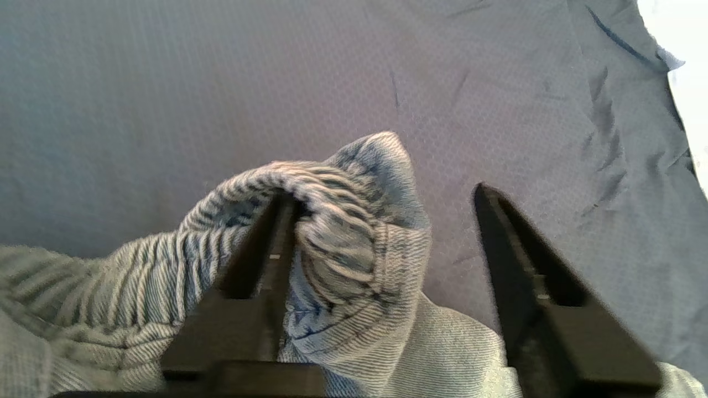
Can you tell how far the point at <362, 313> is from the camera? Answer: 12.1cm
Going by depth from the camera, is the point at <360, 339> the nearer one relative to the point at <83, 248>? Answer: Yes
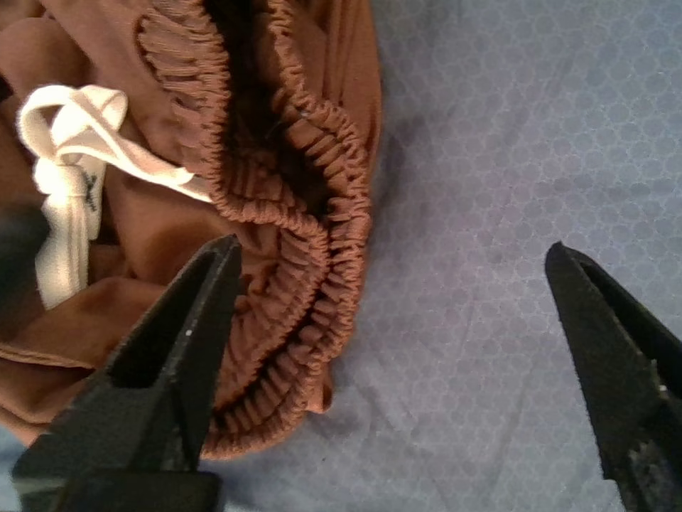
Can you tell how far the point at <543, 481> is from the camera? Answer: 16.3cm
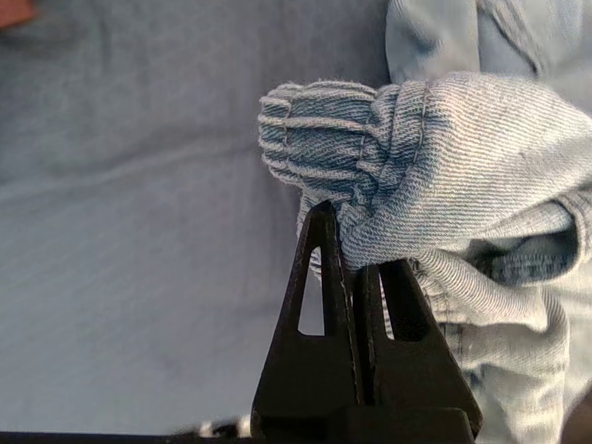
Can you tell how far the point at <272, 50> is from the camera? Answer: 17.6cm
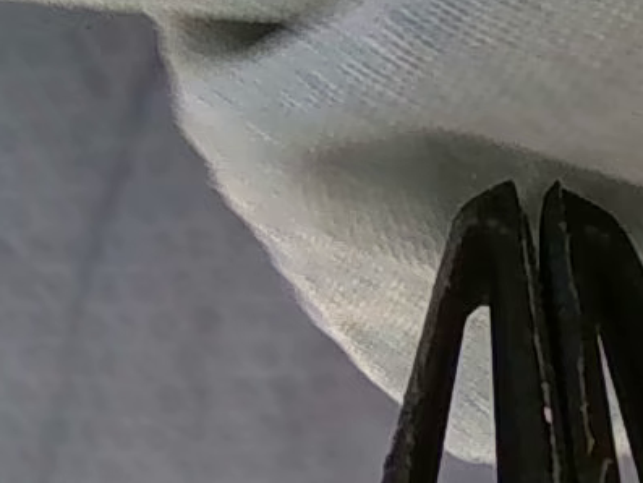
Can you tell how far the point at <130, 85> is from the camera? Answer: 20.8cm
